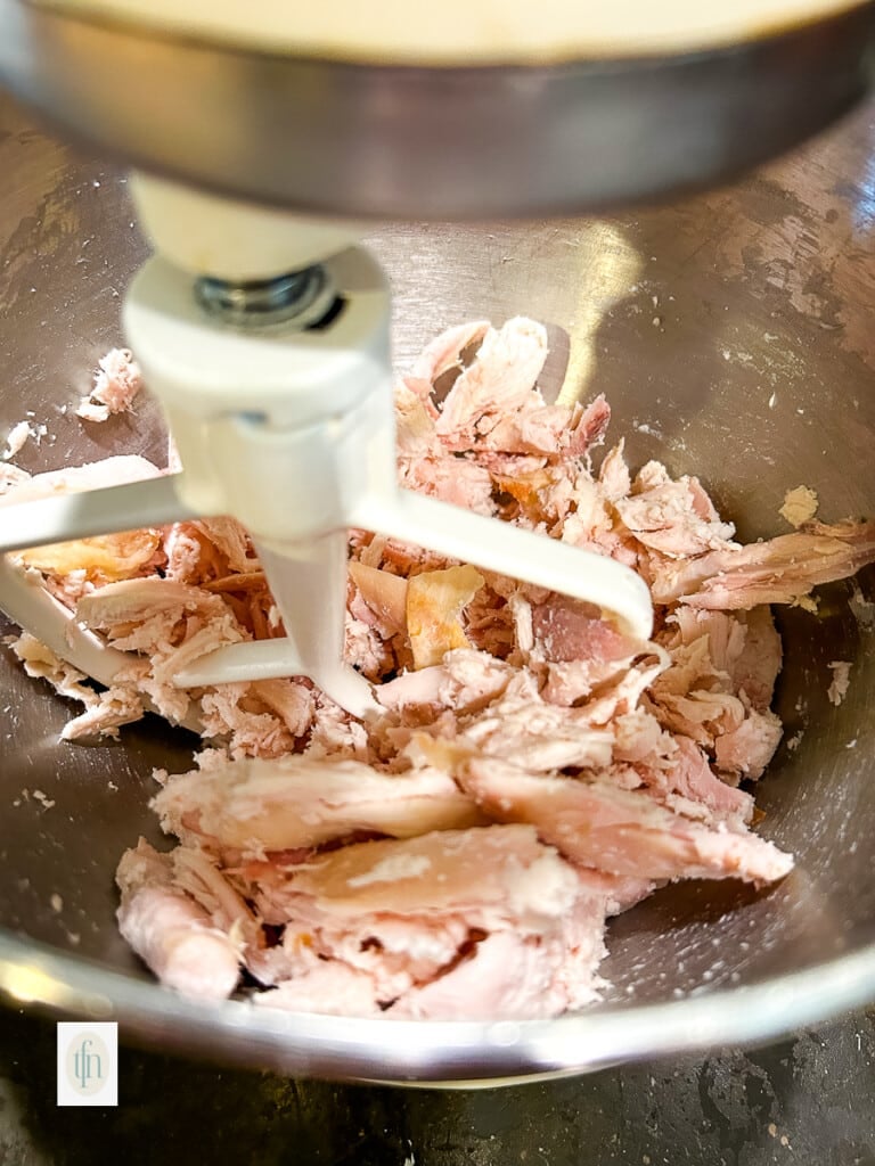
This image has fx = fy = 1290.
From the viewpoint of this shot, is the spot at <632, 245> under 5 inches away? no
Measure the shredded chicken at <112, 387> to the chicken breast piece at <621, 827>, straight line. 6.3 inches
Measure the straight-line distance from the spot at <710, 50> to the pink tinged meat at <446, 917>. 6.2 inches
Depth to the pink tinged meat at <446, 917>, please. 9.5 inches
Which is nearer in depth, the shredded chicken at <112, 387> or the spot at <710, 50>? the spot at <710, 50>
Estimate the distance that separates the spot at <359, 806> and the spot at <517, 837>. 1.2 inches
